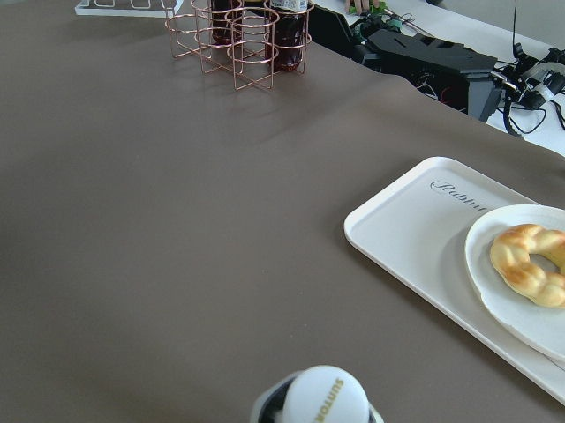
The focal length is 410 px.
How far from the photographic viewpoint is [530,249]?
0.45 meters

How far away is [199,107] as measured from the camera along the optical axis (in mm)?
671

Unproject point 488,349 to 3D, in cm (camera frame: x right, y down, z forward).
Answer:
(19.3, 13.1, 38.4)

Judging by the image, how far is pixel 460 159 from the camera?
23.14 inches

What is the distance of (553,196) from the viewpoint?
536mm

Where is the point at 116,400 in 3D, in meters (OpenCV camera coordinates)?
(-0.141, 0.161, 0.344)

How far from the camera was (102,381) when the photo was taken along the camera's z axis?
1.165 ft

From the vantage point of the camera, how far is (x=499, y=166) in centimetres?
57.8

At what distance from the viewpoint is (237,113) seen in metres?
0.66

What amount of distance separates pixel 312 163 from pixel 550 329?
33.6 centimetres

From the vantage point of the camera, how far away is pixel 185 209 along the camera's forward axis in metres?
0.51

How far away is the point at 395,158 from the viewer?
588 millimetres

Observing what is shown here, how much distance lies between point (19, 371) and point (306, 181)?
371 millimetres

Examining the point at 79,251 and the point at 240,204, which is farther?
the point at 240,204

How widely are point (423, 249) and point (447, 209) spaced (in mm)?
81

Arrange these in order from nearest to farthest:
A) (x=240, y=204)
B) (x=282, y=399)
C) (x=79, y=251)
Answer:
(x=282, y=399)
(x=79, y=251)
(x=240, y=204)

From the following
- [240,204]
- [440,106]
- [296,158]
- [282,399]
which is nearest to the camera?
[282,399]

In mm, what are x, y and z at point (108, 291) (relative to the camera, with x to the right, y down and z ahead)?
(-180, 83, 419)

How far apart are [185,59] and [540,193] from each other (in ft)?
2.12

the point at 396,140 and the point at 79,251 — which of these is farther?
the point at 396,140

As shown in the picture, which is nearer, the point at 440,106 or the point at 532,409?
the point at 532,409

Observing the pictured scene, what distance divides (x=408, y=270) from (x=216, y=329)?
0.21m

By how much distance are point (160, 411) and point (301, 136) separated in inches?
16.48
